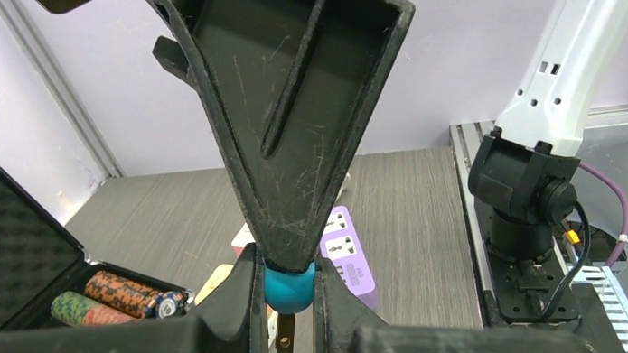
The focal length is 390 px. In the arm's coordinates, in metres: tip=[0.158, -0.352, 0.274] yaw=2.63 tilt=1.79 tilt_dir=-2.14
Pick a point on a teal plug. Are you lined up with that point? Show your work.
Teal plug: pixel (289, 288)
Where the gripper would land, going straight down: (296, 265)
Gap right in the picture ≈ 0.002 m
Gap up in the picture ≈ -0.025 m
Picture right, in the arm's axes = (cos(yaw), sin(yaw)) = (cos(2.63), sin(2.63)) = (-0.872, 0.490)
Picture up, in the arm's axes = (-sin(yaw), cos(yaw)) = (-0.490, -0.872)
Move = gap right * picture right + gap up * picture up = 0.002 * (-0.872, 0.490) + (-0.025) * (-0.490, -0.872) = (0.011, 0.023) m
New position = tip + move = (0.158, -0.352) + (0.011, 0.023) = (0.169, -0.329) m
Distance to move = sqrt(0.011^2 + 0.023^2) = 0.025 m
Lined up (within 0.02 m)? 0.025 >= 0.02, so no
